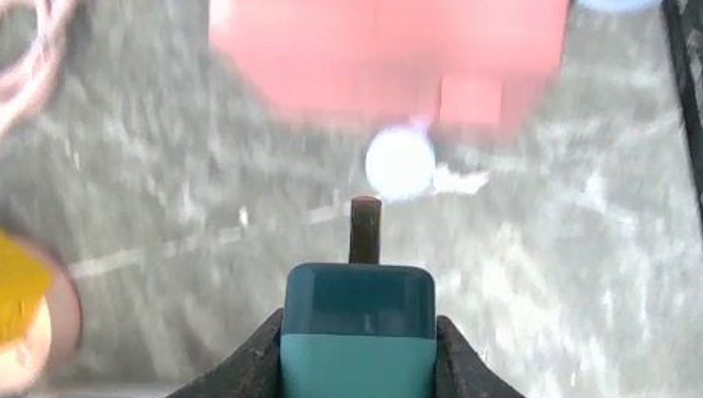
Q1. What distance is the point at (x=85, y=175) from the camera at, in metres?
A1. I'd say 0.441 m.

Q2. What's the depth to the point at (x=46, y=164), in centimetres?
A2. Roughly 44.9 cm.

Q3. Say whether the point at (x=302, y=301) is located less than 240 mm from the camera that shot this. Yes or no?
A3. Yes

